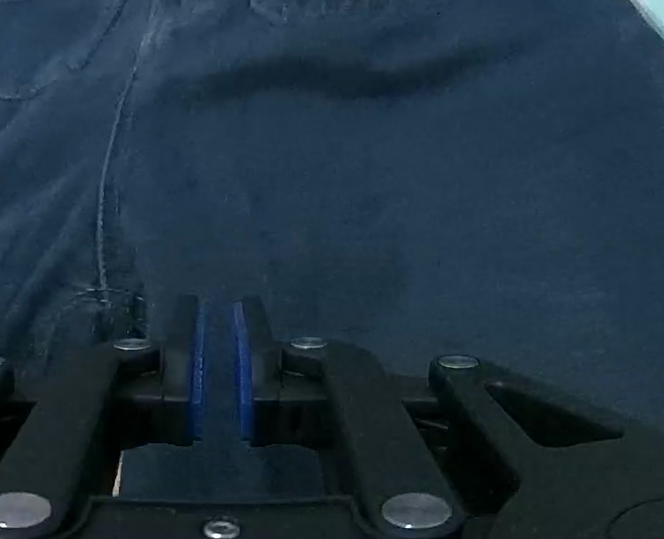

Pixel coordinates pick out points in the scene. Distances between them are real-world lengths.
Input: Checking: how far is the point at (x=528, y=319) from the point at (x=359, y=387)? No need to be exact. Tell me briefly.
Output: Around 0.14 metres.
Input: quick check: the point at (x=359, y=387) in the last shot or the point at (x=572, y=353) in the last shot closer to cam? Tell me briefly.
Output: The point at (x=359, y=387) in the last shot, I think.
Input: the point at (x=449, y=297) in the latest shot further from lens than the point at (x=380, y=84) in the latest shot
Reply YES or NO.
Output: NO
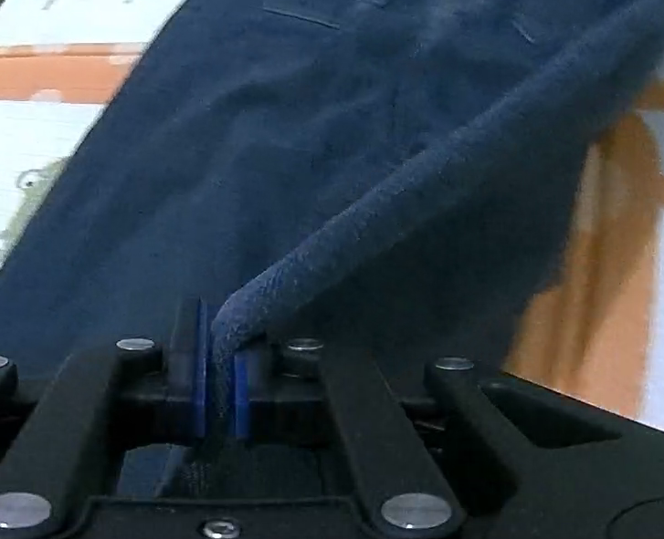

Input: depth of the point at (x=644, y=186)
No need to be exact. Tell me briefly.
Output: That's 0.33 metres.
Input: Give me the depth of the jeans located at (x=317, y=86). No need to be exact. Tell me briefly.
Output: Depth: 0.39 metres.
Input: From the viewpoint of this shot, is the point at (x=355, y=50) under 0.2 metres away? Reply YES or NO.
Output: NO
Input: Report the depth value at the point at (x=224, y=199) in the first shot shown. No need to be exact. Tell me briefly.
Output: It's about 0.25 metres away.
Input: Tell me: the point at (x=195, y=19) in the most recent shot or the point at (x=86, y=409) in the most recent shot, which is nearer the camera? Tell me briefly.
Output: Closer: the point at (x=86, y=409) in the most recent shot
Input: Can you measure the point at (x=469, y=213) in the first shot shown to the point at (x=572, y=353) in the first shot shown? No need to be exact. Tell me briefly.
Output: Looks like 0.06 metres.
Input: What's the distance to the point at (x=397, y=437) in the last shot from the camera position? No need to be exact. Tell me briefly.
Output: Roughly 0.08 metres.
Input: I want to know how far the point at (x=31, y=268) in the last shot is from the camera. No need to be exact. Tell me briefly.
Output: 0.39 metres from the camera.
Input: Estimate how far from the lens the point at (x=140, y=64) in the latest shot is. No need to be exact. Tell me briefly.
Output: It's 0.46 metres away.
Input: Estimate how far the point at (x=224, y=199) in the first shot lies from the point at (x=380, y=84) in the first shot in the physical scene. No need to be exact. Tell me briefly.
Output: 0.08 metres or so.
